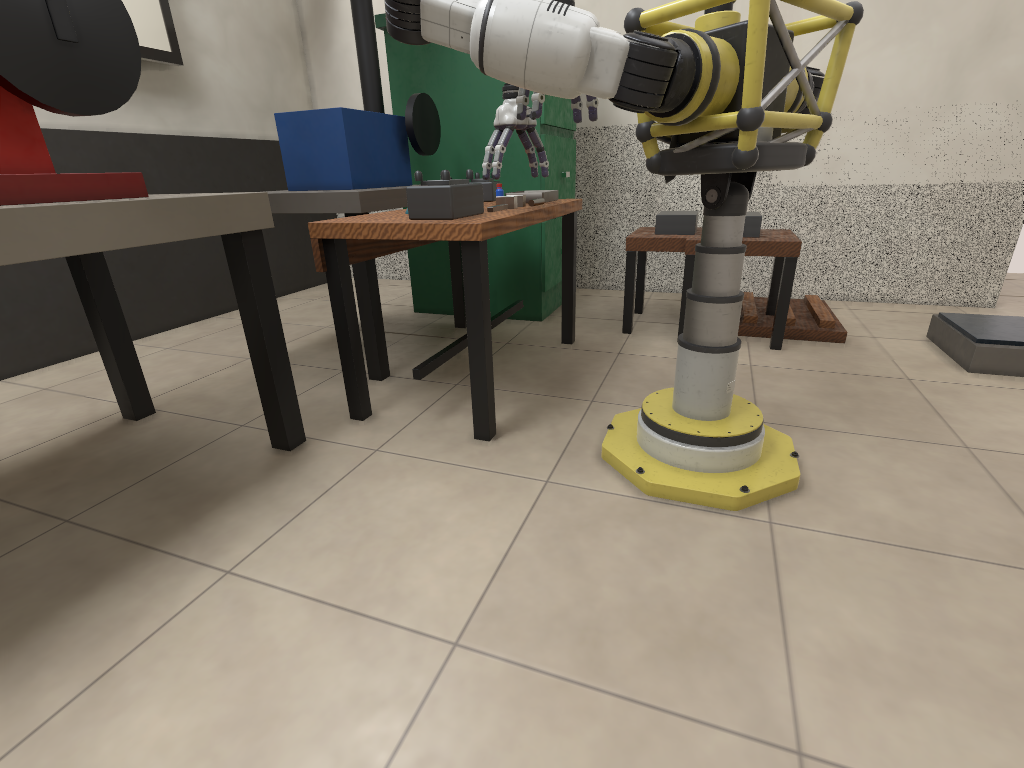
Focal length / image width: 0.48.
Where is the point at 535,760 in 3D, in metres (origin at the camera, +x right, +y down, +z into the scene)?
(0.037, 0.590, 0.801)

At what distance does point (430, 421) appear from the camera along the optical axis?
1911 mm

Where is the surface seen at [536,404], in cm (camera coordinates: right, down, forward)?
(9.7, 8.1, 202.0)

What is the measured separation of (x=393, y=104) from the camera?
2952 mm

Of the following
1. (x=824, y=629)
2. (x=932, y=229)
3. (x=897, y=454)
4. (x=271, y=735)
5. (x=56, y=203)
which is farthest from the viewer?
(x=932, y=229)

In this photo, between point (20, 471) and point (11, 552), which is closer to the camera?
point (11, 552)

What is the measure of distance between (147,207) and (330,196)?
911 mm

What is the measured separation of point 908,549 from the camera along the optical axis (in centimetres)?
120.7

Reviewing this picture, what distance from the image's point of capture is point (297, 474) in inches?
62.90

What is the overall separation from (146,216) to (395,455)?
3.033 ft

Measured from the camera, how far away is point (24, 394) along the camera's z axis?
2.288 m

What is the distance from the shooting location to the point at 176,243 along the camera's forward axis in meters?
3.188

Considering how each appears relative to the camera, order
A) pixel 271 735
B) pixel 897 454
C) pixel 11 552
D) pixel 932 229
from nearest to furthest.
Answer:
pixel 271 735 < pixel 11 552 < pixel 897 454 < pixel 932 229

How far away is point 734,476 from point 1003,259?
9.521 feet

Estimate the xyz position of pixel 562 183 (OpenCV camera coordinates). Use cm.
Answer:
(30.9, -122.8, 313.4)

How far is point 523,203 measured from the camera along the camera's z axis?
2.036 m

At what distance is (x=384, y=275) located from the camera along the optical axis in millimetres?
4548

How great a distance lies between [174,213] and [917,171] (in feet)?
12.181

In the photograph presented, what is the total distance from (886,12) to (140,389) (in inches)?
161.70

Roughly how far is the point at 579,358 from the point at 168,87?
3003 mm

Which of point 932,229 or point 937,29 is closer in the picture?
point 937,29

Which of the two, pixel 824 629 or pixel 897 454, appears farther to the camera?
pixel 897 454

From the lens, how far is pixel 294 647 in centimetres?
100.8
